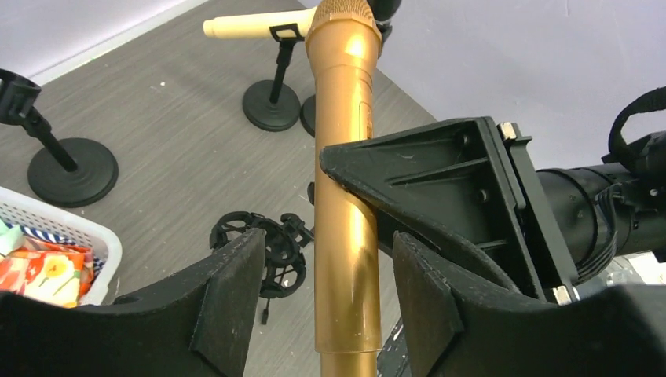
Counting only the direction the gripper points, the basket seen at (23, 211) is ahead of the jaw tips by 15.5 cm.
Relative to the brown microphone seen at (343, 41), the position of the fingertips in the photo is lower.
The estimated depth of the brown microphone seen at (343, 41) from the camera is 19.8 cm.
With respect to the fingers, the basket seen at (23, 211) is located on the left.
